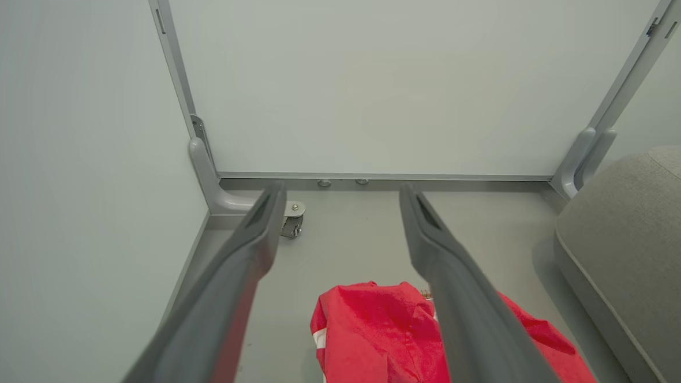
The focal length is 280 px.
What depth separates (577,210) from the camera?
0.531m

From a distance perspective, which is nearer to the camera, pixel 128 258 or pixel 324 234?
pixel 128 258

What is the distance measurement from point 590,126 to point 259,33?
0.815 metres

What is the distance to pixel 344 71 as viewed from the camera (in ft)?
1.839

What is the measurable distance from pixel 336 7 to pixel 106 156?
42.7 cm

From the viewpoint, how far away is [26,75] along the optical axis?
0.676 ft

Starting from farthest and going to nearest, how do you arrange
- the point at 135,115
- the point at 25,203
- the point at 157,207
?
the point at 157,207
the point at 135,115
the point at 25,203

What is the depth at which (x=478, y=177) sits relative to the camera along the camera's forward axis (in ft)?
2.546

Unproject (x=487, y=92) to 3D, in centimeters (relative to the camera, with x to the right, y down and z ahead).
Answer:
(32.8, -22.1, 61.3)

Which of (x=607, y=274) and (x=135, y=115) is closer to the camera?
(x=135, y=115)

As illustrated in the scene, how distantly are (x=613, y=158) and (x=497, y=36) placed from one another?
1.799 feet

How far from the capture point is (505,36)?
1.753 feet

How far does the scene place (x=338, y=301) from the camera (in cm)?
36.1

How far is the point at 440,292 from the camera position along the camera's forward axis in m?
0.078

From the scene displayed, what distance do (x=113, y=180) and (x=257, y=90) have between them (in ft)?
1.108

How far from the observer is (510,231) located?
727mm

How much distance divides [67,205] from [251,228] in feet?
0.951

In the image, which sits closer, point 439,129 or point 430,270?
point 430,270

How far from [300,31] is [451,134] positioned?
1.373ft

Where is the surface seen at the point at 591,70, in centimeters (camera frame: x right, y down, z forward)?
(55.5, -26.8, 59.3)

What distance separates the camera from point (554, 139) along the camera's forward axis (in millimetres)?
712

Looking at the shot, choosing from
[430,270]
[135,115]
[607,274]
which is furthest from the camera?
[607,274]

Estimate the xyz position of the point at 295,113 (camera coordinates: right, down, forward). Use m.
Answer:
(-0.099, -0.173, 0.614)
